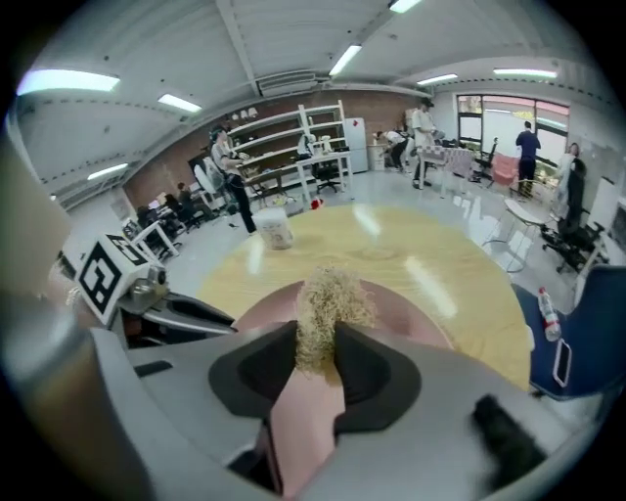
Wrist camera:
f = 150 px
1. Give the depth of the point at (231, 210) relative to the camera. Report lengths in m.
Estimated at 3.296 meters.
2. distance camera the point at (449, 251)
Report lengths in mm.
The camera is 217 millimeters from the point at (449, 251).
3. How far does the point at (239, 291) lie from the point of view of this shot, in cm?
Roughly 26.2 centimeters from the viewpoint.
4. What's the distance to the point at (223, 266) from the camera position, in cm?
33.9 centimeters or so.
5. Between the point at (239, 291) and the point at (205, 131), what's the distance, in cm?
~537.4 centimeters
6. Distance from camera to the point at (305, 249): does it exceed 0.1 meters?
Yes
